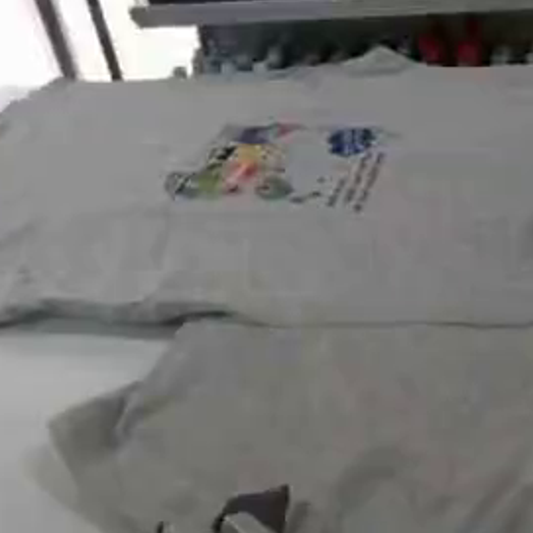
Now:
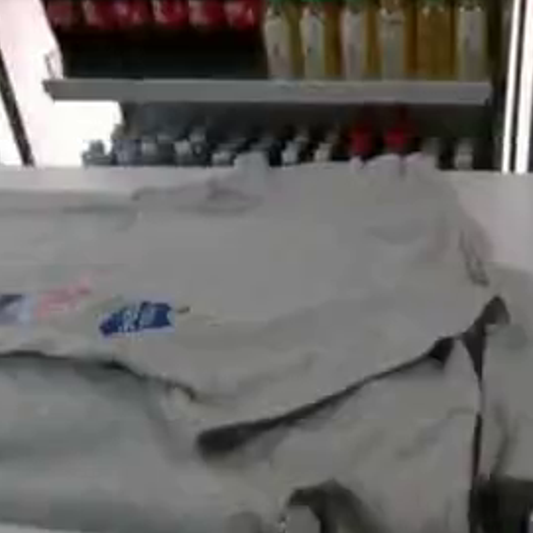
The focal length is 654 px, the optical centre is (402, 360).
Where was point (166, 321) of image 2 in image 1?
[288, 200]
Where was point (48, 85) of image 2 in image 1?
[134, 13]
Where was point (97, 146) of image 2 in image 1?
[179, 71]
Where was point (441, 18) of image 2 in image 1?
out of view
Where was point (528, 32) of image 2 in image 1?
out of view
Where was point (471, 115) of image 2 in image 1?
out of view
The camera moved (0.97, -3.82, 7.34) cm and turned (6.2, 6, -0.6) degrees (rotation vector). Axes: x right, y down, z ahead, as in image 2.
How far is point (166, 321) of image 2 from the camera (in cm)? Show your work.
Same point in image 1: (288, 200)
Lens distortion: small
Corrected for the turn = (288, 200) rotated by (-6.2, -6, 0.6) degrees = (220, 269)
Shift in x = 220 - 166 = 54 px
Pixels from centre = 220 - 402 = -182 px
Depth = (focal length * move right - pixels from centre * move ahead) / shift = (654 * 0.97 - (-182) * 7.34) / 54 = (634.38 - (-1335.88)) / 54 = 1970.26 / 54 = 36.5 cm
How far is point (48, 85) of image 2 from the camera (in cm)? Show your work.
Same point in image 1: (134, 13)
Lens distortion: too large to triangulate
Depth by eye ≈ 129.9 cm
